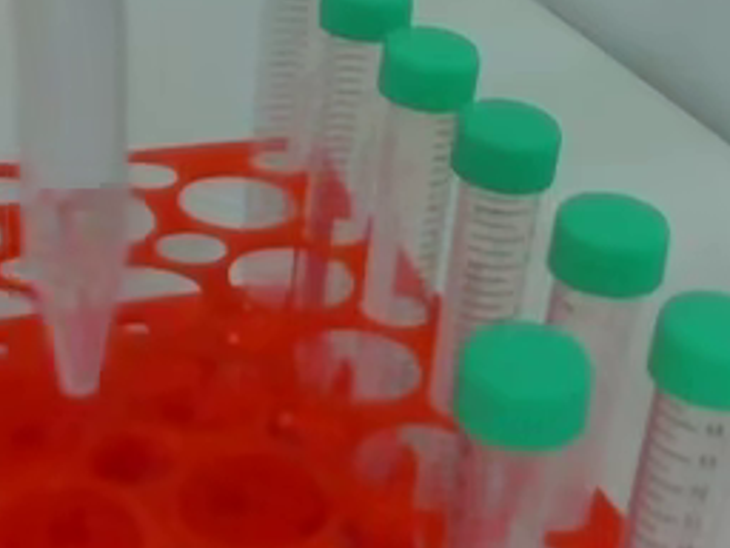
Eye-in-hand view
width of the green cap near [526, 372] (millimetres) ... 19
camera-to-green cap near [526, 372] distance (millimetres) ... 247
